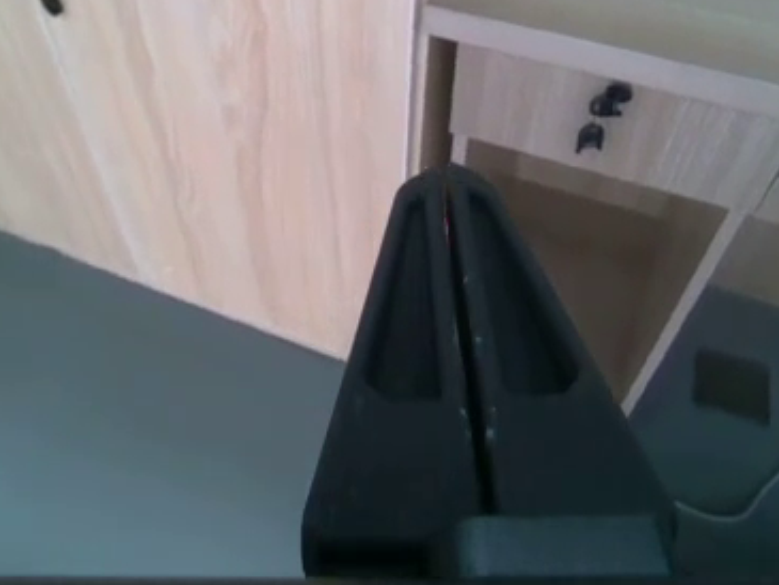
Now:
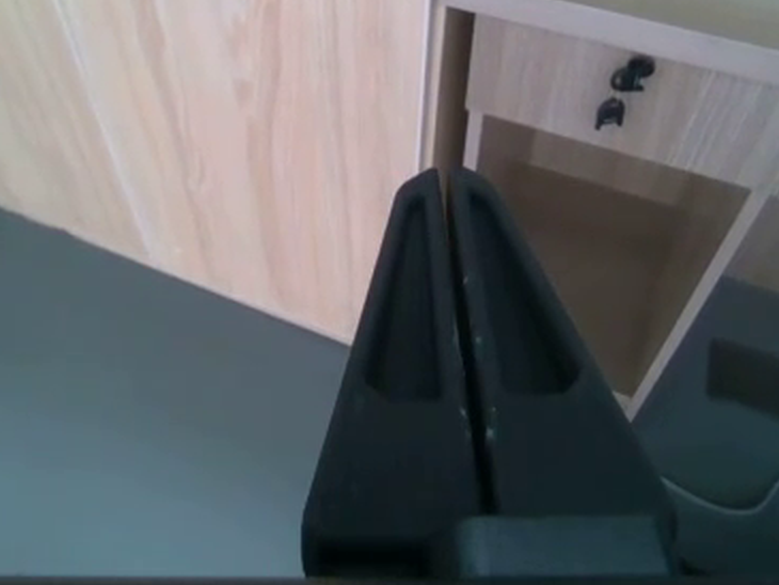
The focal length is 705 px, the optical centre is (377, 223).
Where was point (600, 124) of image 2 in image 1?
[581, 148]
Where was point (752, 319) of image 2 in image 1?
[736, 327]
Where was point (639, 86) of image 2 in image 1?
[617, 111]
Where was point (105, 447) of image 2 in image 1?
[99, 465]
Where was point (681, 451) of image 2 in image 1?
[669, 459]
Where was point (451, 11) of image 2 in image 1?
[434, 40]
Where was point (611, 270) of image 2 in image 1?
[597, 282]
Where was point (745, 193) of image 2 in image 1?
[723, 212]
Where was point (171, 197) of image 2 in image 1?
[162, 217]
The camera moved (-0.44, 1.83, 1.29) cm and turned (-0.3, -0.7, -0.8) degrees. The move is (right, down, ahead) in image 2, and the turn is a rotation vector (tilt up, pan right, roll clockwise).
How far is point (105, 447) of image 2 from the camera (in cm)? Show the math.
In image 1: (99, 465)
Lens distortion: small
With the camera's turn undone = (99, 465) rotated by (0.3, 0.7, 0.8) degrees = (106, 456)
Shift in y = 456 - 447 = 9 px, too small to triangulate
Estimated depth ≈ 95.1 cm
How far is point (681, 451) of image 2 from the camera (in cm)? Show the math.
In image 1: (669, 459)
Lens distortion: small
With the camera's turn undone = (669, 459) rotated by (0.3, 0.7, 0.8) degrees = (675, 460)
Shift in y = 460 - 451 = 9 px, too small to triangulate
Estimated depth ≈ 98.8 cm
